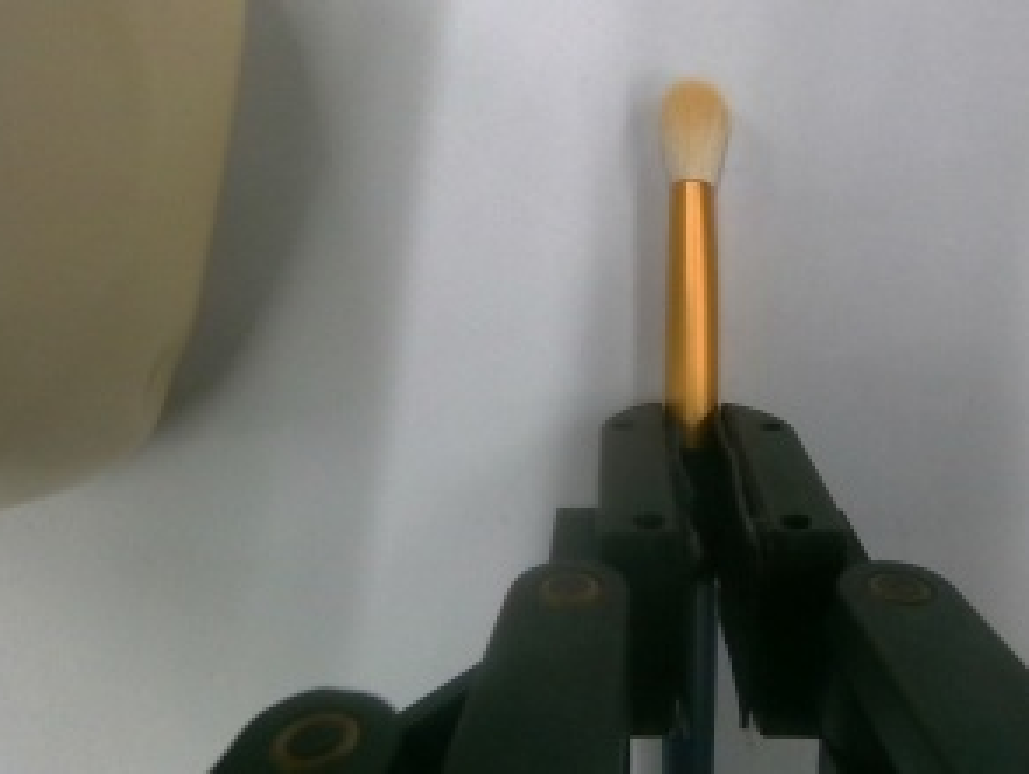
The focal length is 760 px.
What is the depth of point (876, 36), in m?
0.103
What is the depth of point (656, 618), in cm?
7.0
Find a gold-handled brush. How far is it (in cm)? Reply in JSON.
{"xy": [694, 113], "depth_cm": 10.0}
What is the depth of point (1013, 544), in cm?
10.8
